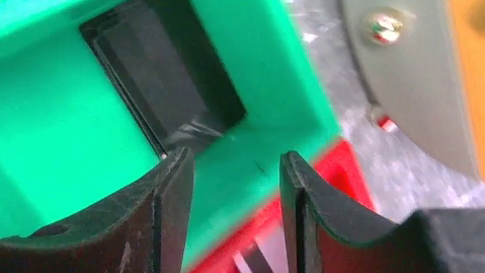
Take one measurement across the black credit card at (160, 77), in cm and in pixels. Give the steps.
Real size ≈ 6.0 cm
Endpoints: (122, 98), (213, 48)
Apparent size = √((213 − 122)² + (98 − 48)²) = 104 px
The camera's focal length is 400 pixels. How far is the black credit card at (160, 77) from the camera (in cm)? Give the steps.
Distance from the camera = focal length × real size / apparent size = 400 × 6.0 / 104 = 23.1 cm
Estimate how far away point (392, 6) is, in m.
0.242
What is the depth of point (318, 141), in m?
0.195
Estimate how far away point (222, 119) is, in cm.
24.5
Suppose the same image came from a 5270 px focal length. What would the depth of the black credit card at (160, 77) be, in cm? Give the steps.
Distance from the camera = focal length × real size / apparent size = 5270 × 6.0 / 104 = 304.0 cm
